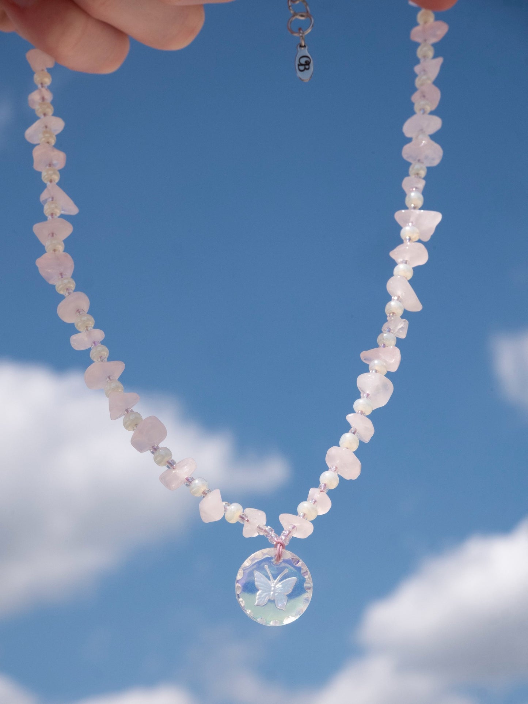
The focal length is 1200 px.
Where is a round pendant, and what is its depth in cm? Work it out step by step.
Pixel: (274, 587)
Edges: (240, 567), (306, 608)
Apparent size = √((306 - 240)² + (608 - 567)²) = 78 px
Real size ≈ 2.1 cm
Depth = focal length × real size / apparent size = 1200 × 2.1 / 78 = 32.3 cm
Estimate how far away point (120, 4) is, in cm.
31.9
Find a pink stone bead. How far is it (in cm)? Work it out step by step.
Pixel: (420, 221)
Edges: (394, 215), (436, 224)
Apparent size = √((436 - 394)² + (224 - 215)²) = 43 px
Real size ≈ 1.3 cm
Depth = focal length × real size / apparent size = 1200 × 1.3 / 43 = 36.3 cm
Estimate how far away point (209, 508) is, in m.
0.340
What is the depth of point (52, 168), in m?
0.360
